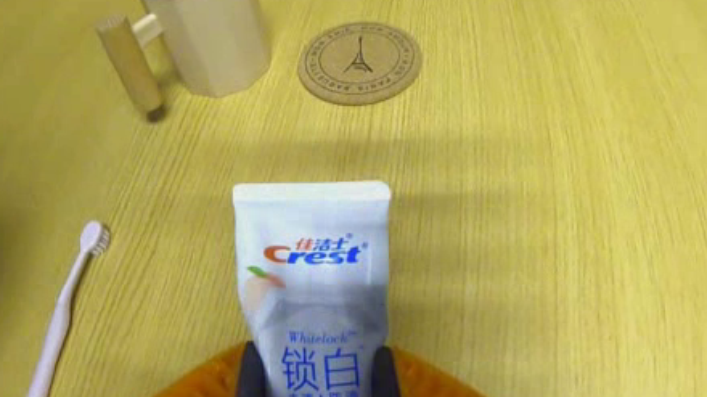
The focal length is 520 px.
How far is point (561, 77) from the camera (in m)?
0.352
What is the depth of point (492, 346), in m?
0.231
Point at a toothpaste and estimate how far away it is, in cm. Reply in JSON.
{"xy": [312, 311], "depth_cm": 13.2}
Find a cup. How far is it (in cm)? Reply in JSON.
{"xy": [203, 16], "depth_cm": 33.4}
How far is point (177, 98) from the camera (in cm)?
39.8
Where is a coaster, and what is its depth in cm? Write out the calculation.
Position in the image: (359, 63)
Endpoints: (301, 64), (421, 64)
Size in pixels = 421 − 301 = 120 px
Physical size ≈ 9.3 cm
Distance = focal length × physical size / size in pixels = 520 × 9.3 / 120 = 40.3 cm
